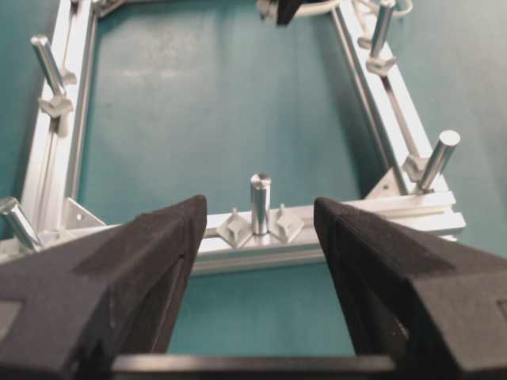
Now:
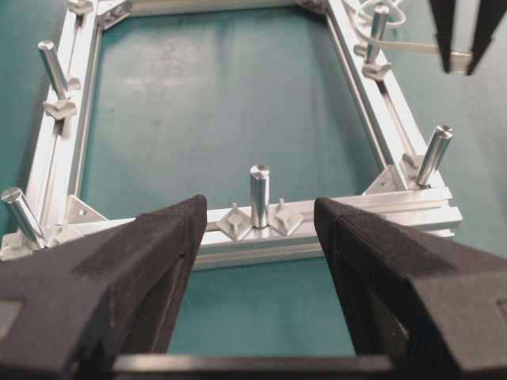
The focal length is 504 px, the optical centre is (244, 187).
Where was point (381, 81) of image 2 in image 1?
[385, 76]
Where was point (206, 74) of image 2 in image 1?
[205, 65]
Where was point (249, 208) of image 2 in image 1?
[249, 214]
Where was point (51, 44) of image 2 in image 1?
[44, 39]
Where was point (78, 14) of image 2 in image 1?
[72, 1]
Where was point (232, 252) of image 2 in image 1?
[232, 259]
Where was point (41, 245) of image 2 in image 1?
[38, 251]
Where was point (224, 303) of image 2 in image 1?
[224, 310]
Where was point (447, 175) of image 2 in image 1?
[451, 179]
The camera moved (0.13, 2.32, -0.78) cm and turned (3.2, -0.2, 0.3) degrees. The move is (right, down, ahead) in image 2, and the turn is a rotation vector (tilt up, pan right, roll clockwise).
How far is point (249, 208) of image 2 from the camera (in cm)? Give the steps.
Same point in image 1: (249, 214)
Lens distortion: small
Corrected for the turn = (249, 214) rotated by (-3.2, 0.2, -0.3) degrees = (251, 242)
Parallax in y = 242 - 208 = 34 px
Pixels from centre = 242 - 187 = 55 px
Depth = (focal length * move down - pixels from centre * move ahead) / parallax = (504 * 2.32 - 55 * (-0.78)) / 34 = (1169.28 - (-42.9)) / 34 = 1212.18 / 34 = 35.7 cm
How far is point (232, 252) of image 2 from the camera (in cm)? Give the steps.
Same point in image 1: (232, 259)
Lens distortion: small
Corrected for the turn = (232, 259) rotated by (-3.2, 0.2, -0.3) degrees = (234, 288)
Parallax in y = 288 - 252 = 36 px
Pixels from centre = 288 - 187 = 101 px
Depth = (focal length * move down - pixels from centre * move ahead) / parallax = (504 * 2.32 - 101 * (-0.78)) / 36 = (1169.28 - (-78.78)) / 36 = 1248.06 / 36 = 34.7 cm
